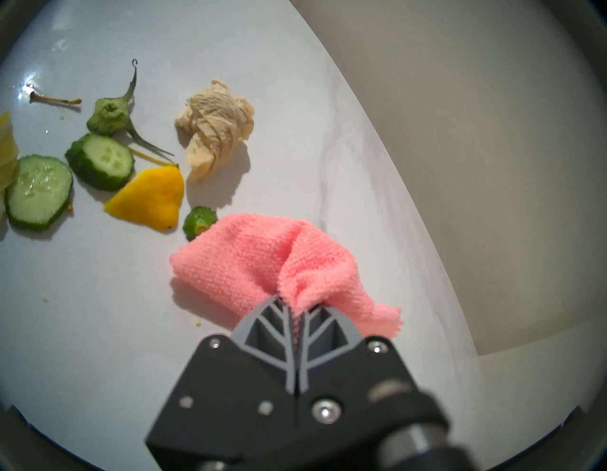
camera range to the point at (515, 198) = 0.66 meters
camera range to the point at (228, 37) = 0.21 meters
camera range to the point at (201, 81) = 0.16 meters
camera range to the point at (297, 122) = 0.25 meters
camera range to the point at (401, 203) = 0.51 meters
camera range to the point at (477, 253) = 0.79 meters
